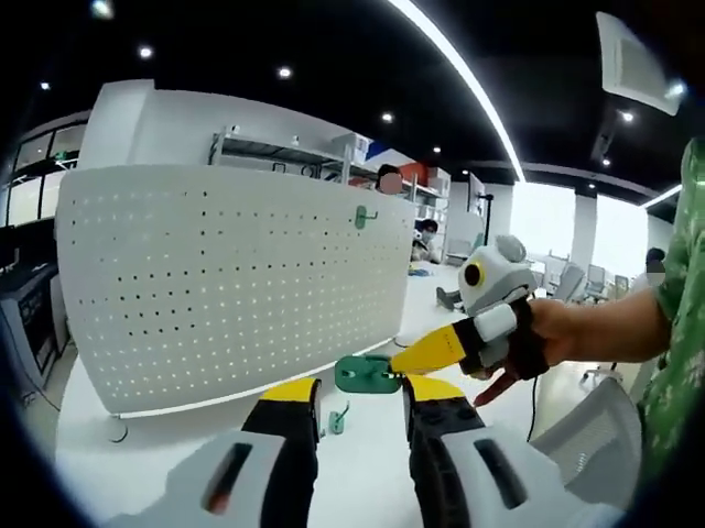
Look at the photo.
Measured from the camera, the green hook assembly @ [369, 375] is 13.6 centimetres away.
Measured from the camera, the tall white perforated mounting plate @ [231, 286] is 29.8 centimetres away.
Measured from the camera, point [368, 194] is 44.3 centimetres away.
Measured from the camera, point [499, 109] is 223.8 centimetres away.
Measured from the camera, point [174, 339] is 24.3 centimetres away.
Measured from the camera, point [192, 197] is 23.2 centimetres away.
